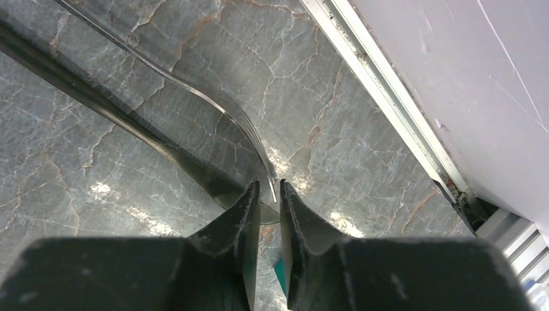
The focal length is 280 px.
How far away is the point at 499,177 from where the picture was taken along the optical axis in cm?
21.9

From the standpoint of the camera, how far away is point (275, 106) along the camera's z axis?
0.486 feet

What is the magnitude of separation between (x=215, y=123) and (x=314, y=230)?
0.081m

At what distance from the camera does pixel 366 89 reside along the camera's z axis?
16.0 cm

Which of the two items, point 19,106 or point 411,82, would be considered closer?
point 19,106

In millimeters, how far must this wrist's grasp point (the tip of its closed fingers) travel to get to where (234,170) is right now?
21

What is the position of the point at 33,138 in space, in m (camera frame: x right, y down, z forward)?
(-0.106, -0.008, 0.122)

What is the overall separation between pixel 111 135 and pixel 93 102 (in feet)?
0.052

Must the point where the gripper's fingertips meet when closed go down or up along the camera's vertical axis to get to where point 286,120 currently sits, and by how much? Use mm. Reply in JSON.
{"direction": "up", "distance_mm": 36}

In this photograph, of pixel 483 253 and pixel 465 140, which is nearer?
pixel 483 253

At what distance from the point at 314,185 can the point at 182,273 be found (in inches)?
5.49

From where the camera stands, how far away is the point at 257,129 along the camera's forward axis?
149 millimetres

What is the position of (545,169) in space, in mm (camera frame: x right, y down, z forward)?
(167, 8, 170)

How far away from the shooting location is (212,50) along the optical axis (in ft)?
0.433

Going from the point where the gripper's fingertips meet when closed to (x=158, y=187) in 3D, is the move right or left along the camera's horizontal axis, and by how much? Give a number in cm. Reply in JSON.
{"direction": "left", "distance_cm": 5.7}

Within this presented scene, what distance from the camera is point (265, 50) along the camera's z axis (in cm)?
13.9

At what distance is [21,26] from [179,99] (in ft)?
0.212

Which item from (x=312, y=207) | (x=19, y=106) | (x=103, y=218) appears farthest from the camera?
(x=312, y=207)

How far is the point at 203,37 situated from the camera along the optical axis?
0.129 metres

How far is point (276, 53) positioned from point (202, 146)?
6.0 centimetres

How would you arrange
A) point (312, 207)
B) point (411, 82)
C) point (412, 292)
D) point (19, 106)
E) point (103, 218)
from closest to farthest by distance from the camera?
point (412, 292) < point (19, 106) < point (103, 218) < point (312, 207) < point (411, 82)

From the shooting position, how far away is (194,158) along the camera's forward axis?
0.144 meters

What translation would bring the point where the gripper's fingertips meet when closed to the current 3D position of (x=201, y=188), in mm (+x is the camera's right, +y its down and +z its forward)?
(-37, 1, 0)

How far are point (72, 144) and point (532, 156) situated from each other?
25.3 cm

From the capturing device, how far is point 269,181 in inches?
6.27

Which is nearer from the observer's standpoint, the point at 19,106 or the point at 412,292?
the point at 412,292

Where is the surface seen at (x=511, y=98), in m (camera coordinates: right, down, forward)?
(0.127, -0.031, 0.147)
